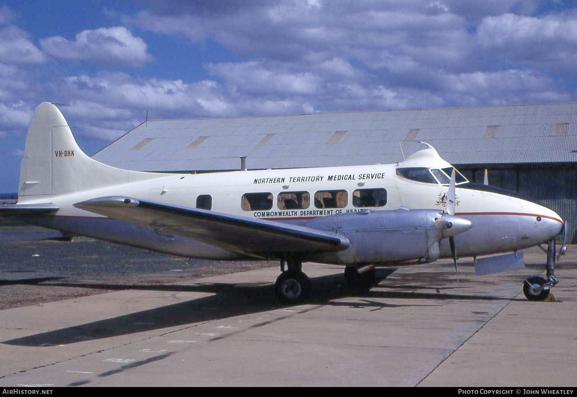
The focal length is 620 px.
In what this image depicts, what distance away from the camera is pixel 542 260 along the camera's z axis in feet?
74.2

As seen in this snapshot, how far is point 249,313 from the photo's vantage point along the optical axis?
11289mm

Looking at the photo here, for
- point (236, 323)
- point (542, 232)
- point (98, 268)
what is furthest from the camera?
point (98, 268)

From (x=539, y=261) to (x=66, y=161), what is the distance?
53.4ft

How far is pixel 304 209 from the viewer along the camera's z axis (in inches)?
531

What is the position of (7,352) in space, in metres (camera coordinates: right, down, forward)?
(-3.68, 2.02, 8.19)

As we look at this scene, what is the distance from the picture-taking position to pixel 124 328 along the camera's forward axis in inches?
392

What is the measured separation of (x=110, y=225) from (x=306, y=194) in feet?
15.3

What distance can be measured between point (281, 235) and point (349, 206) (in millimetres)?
2521

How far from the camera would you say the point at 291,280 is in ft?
40.3

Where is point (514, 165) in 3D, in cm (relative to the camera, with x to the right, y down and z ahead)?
(1168, -172, 3231)

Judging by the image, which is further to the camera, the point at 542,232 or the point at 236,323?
the point at 542,232

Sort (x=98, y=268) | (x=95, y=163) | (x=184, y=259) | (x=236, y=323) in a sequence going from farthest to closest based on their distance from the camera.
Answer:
(x=184, y=259) > (x=98, y=268) > (x=95, y=163) > (x=236, y=323)

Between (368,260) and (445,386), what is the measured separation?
18.0ft

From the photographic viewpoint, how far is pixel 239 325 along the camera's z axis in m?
10.0

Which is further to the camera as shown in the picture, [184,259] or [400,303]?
[184,259]

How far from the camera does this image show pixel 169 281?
16.5 meters

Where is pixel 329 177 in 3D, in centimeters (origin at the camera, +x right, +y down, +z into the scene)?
(88, -45, 1357)

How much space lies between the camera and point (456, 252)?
12.6 meters

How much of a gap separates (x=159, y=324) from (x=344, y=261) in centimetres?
369

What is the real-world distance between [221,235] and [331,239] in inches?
79.9

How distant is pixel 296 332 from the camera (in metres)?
9.42
